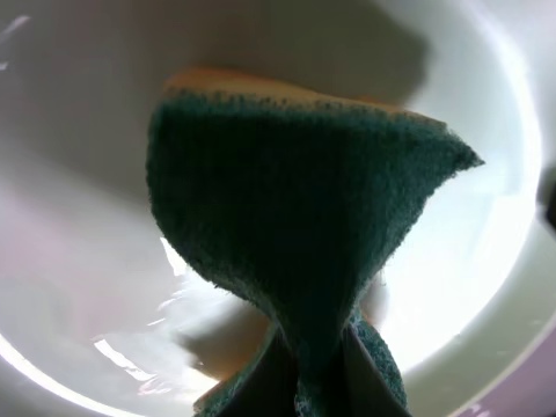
### Depth estimate for the spot at pixel 187,175, please. (in mm) Format: JSON
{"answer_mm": 92}

### I want to know how far the spot at pixel 158,373 is from the camera. (in mm) Format: JSON
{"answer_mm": 126}

### Between the spot at pixel 554,195 and the spot at pixel 73,44, which is nearer the lens? Format: JSON
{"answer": "spot at pixel 73,44"}

### Between the spot at pixel 527,93 and the spot at pixel 392,346, what's closest to the camera? Format: JSON
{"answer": "spot at pixel 527,93"}

### Estimate how far from the lens the spot at pixel 264,122 is. (in mm) Format: JSON
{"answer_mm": 86}

### I need the actual distance from the spot at pixel 158,373 to the spot at pixel 73,44, not the on-screen one. (in mm) Format: JSON
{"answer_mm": 99}

### Not the pixel distance, the real one: how far is the spot at pixel 264,122 from the spot at pixel 527,93 (mm)? Format: JSON
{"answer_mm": 72}

